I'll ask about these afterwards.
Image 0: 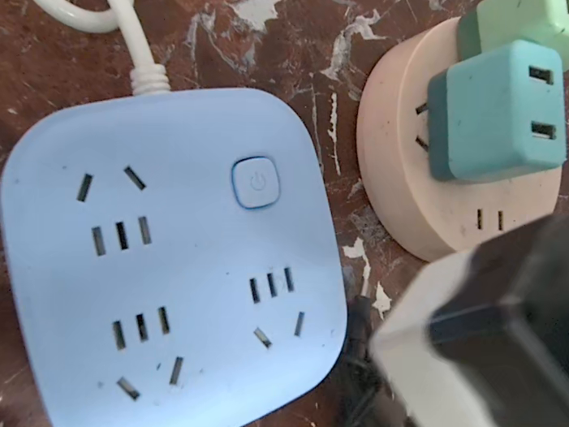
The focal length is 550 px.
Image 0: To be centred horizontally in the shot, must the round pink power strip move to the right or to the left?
Left.
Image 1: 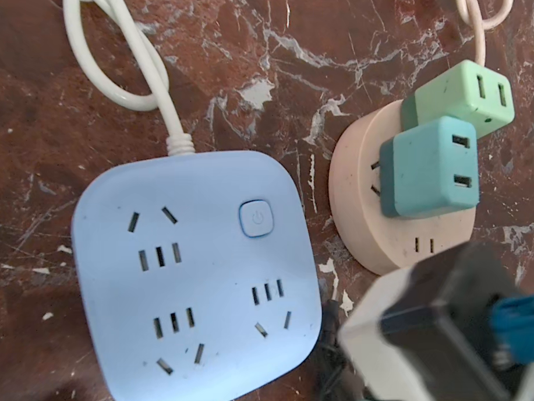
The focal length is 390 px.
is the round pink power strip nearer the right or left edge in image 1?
Right.
